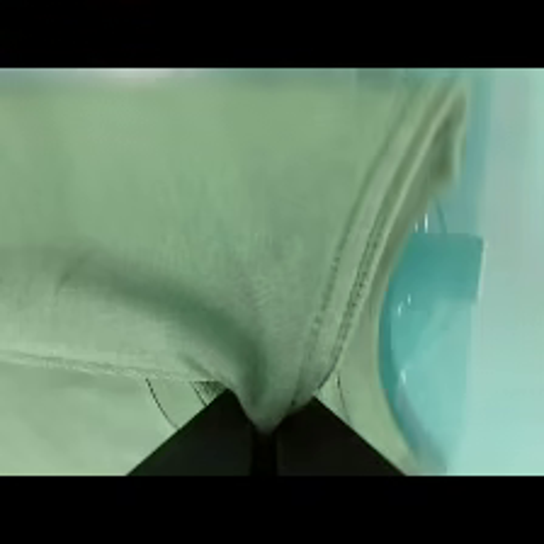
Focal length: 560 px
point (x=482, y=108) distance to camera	18.7 cm
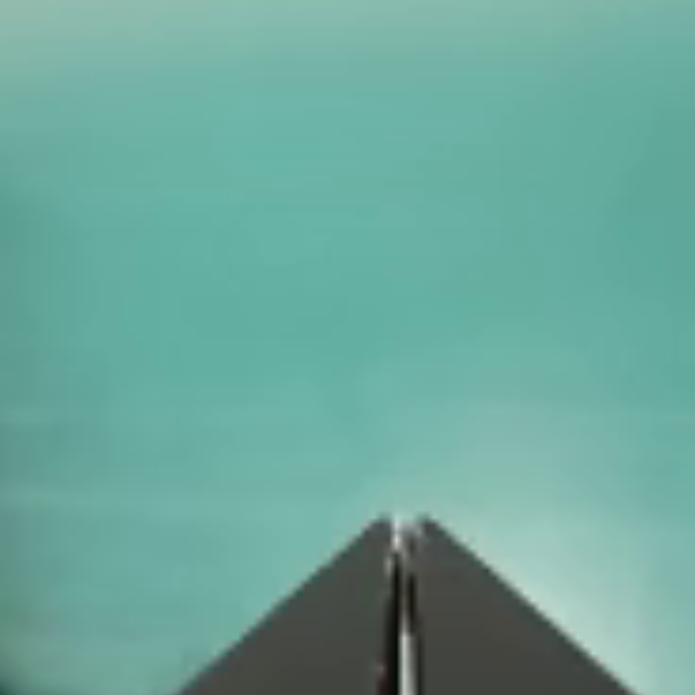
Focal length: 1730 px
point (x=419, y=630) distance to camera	14.1 cm
